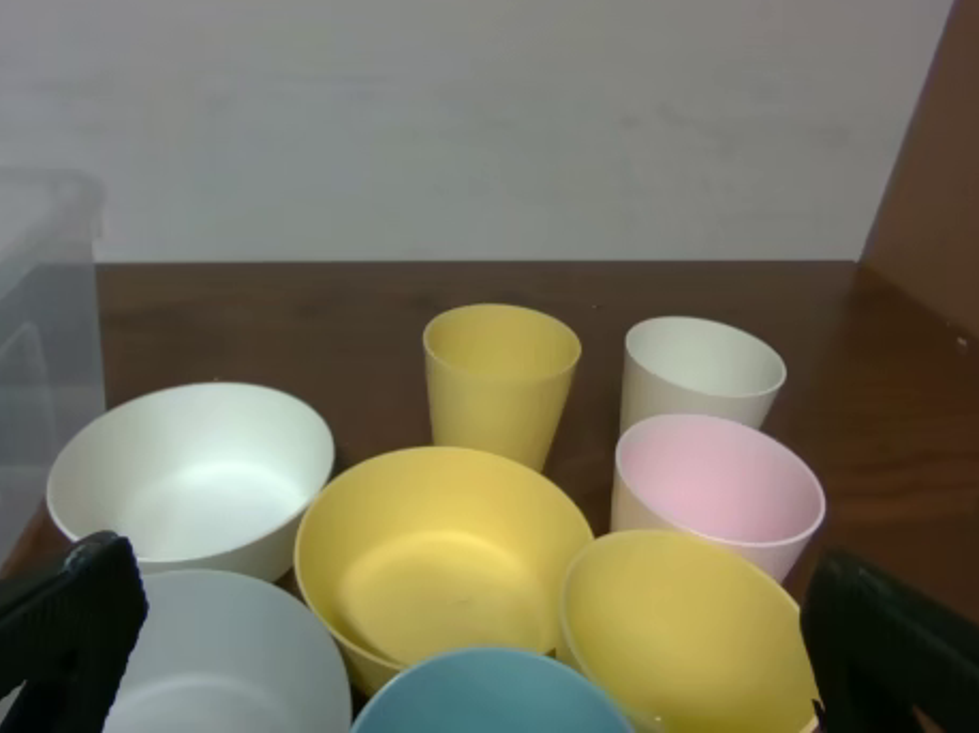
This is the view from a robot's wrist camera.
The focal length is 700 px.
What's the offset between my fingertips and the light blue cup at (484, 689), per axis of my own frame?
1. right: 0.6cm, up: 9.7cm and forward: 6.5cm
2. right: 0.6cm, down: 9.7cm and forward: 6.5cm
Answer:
2. right: 0.6cm, down: 9.7cm and forward: 6.5cm
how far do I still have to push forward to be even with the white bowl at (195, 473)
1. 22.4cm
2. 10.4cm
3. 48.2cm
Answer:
1. 22.4cm
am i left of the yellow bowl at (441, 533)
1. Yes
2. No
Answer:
2. No
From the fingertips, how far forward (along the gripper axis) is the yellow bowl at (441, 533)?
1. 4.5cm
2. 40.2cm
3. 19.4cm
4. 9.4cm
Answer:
3. 19.4cm
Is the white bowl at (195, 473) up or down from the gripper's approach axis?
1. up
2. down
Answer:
2. down
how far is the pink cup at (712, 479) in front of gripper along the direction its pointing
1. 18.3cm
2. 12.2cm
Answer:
1. 18.3cm
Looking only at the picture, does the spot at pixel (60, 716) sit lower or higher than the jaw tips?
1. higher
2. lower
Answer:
2. lower
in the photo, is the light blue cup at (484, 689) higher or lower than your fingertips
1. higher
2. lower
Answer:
2. lower
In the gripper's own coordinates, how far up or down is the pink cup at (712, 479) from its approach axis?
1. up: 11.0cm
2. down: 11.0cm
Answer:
2. down: 11.0cm
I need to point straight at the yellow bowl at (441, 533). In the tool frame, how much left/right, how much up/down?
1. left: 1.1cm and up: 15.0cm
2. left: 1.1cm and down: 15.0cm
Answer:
2. left: 1.1cm and down: 15.0cm
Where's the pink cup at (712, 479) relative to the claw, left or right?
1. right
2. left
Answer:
1. right
